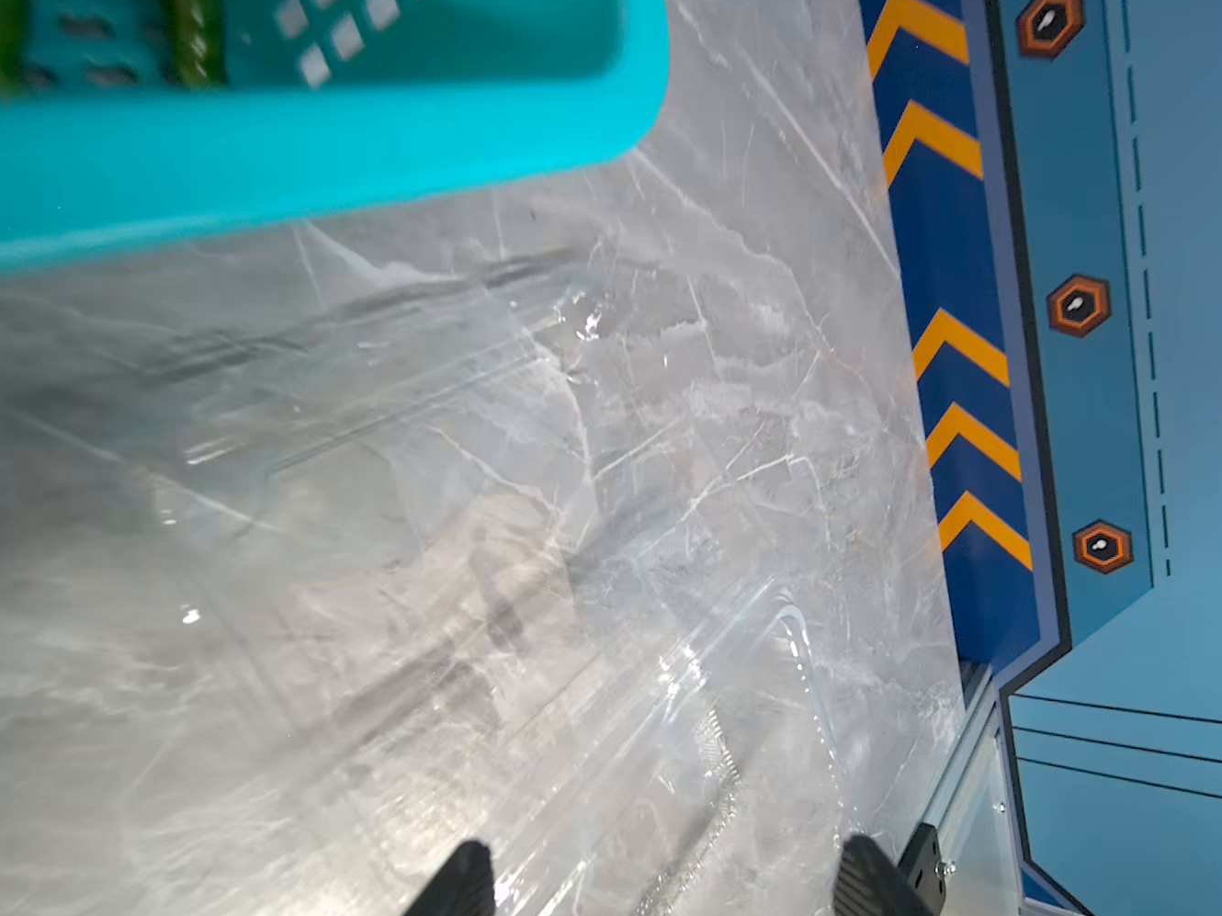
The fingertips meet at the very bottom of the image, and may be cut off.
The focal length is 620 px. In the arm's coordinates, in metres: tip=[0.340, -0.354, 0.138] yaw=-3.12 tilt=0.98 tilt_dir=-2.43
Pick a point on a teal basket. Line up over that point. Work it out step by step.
Teal basket: at (362, 130)
Going straight down, the gripper lands at: (349, 740)
Error right in the picture ≈ -0.044 m, after correcting for the viewing angle (in raw pixels, the point is right of the landing spot)
Error up in the picture ≈ 0.097 m
Picture right, in the arm's axes = (cos(yaw), sin(yaw)) = (cos(-3.12), sin(-3.12)) = (-1.000, -0.022)
Picture up, in the arm's axes = (-sin(yaw), cos(yaw)) = (0.022, -1.000)
Move = error right × picture right + error up × picture up = -0.044 × (-1.000, -0.022) + 0.097 × (0.022, -1.000) = (0.046, -0.096) m
Target = tip + move = (0.340, -0.354) + (0.046, -0.096) = (0.386, -0.450) m
Length of the move = √(0.046² + (-0.096)²) = 0.106 m
Lined up to begin with (within 0.02 m)? 0.106 ≥ 0.02, so no
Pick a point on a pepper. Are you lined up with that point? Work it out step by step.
Pepper: at (190, 28)
Going straight down, the gripper lands at: (349, 740)
Error right in the picture ≈ -0.046 m
Error up in the picture ≈ 0.167 m
Picture right, in the arm's axes = (cos(yaw), sin(yaw)) = (cos(-3.12), sin(-3.12)) = (-1.000, -0.022)
Picture up, in the arm's axes = (-sin(yaw), cos(yaw)) = (0.022, -1.000)
Move = error right × picture right + error up × picture up = -0.046 × (-1.000, -0.022) + 0.167 × (0.022, -1.000) = (0.050, -0.166) m
Target = tip + move = (0.340, -0.354) + (0.050, -0.166) = (0.390, -0.520) m
Length of the move = √(0.050² + (-0.166)²) = 0.173 m
Lined up (within 0.02 m)? 0.173 ≥ 0.02, so no
